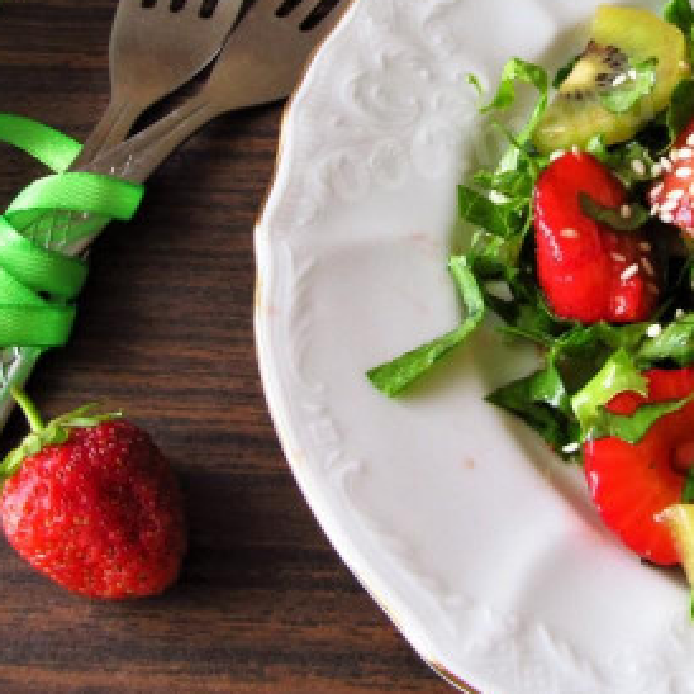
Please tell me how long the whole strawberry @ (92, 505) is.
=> Probably 1.7 inches.
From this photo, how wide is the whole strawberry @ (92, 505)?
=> Maybe 1.2 inches.
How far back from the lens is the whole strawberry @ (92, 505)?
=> Its depth is about 13.0 inches.
